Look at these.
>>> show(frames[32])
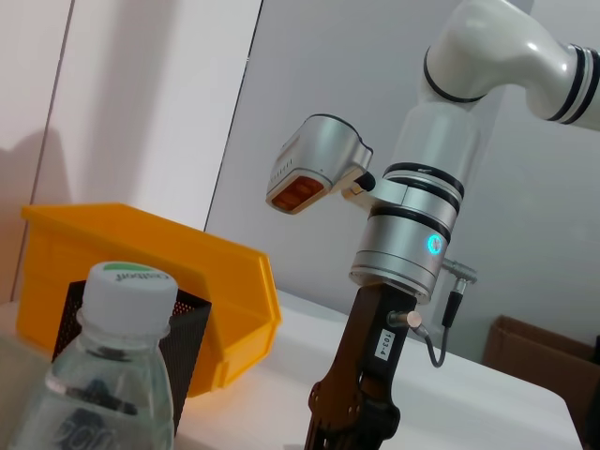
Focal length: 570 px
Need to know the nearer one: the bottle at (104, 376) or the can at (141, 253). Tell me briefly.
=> The bottle, by the look of it.
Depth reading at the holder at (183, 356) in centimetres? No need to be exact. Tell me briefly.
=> Maybe 40 cm.
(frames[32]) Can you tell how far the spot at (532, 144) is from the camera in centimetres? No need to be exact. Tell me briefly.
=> Estimated at 263 cm.
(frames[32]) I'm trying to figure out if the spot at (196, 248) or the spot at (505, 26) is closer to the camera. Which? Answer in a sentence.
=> The spot at (505, 26) is closest.
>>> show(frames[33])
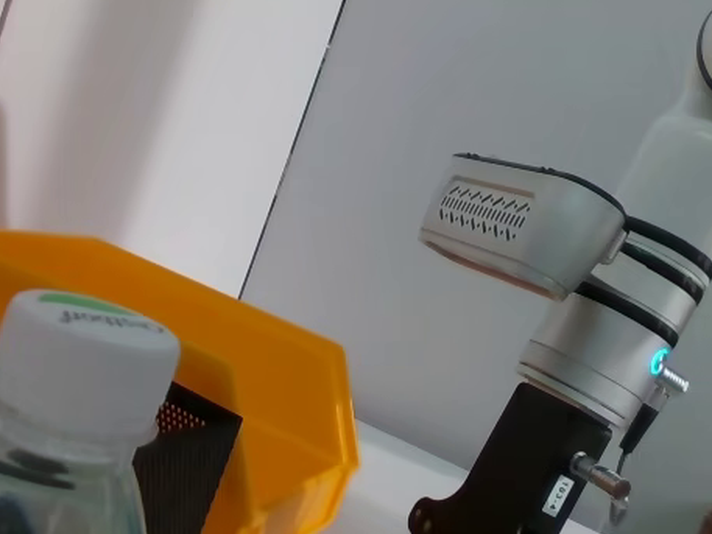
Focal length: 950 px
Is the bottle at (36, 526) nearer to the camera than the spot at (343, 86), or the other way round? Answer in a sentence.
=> The bottle at (36, 526) is nearer.
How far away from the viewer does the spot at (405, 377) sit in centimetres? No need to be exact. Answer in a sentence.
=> The camera is 89 cm from the spot at (405, 377).
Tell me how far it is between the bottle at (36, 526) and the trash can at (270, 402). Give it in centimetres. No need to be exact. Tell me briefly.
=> Just about 38 cm.
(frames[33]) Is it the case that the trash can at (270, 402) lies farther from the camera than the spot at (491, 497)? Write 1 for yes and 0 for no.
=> 1
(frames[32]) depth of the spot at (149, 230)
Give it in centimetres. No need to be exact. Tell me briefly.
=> Roughly 60 cm from the viewpoint.
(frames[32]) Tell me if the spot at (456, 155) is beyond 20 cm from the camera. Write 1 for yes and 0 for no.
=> 1
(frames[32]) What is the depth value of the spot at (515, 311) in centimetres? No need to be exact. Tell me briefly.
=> 272 cm from the camera.
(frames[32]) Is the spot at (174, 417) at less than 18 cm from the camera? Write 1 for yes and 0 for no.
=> 0
